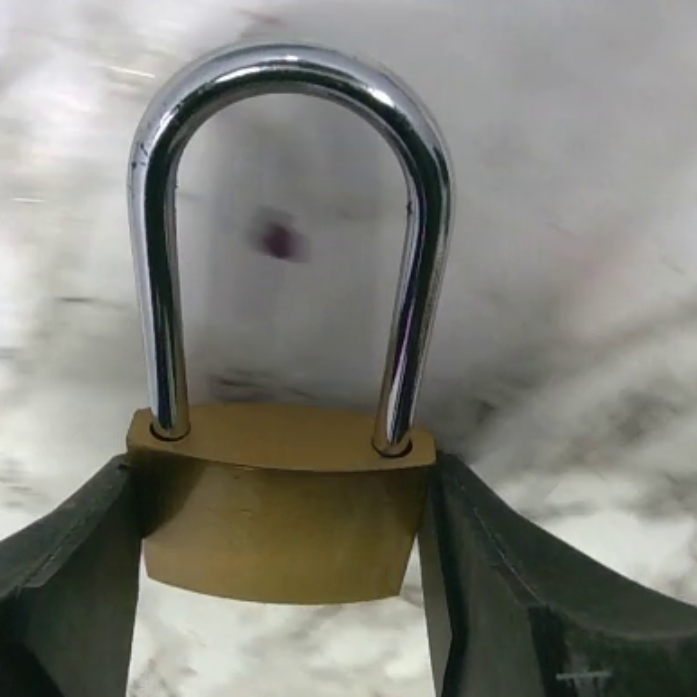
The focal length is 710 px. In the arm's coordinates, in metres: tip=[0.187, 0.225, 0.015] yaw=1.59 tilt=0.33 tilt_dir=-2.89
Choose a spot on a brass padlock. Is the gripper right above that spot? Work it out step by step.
Brass padlock: at (281, 532)
Spot straight below the gripper: (298, 475)
Gap right in the picture: about -0.001 m
Gap up in the picture: about 0.001 m
Picture right, in the arm's axes = (cos(yaw), sin(yaw)) = (cos(1.59), sin(1.59)) = (-0.019, 1.000)
Picture up, in the arm's axes = (-sin(yaw), cos(yaw)) = (-1.000, -0.019)
Move = gap right * picture right + gap up * picture up = -0.001 * (-0.019, 1.000) + 0.001 * (-1.000, -0.019) = (-0.001, -0.001) m
Goal = tip + move = (0.187, 0.225) + (-0.001, -0.001) = (0.186, 0.224) m
Distance to move = sqrt((-0.001)^2 + (-0.001)^2) = 0.001 m
Lined up (within 0.02 m)? 0.001 < 0.02, so yes
